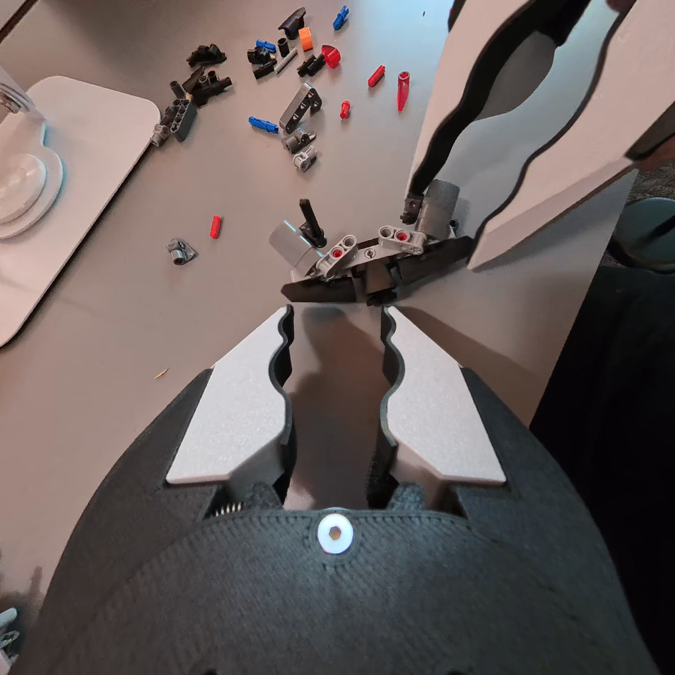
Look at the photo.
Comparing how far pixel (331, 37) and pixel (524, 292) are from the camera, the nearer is pixel (524, 292).
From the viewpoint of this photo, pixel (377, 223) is 0.170 m away.
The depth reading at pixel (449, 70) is 0.113 m.
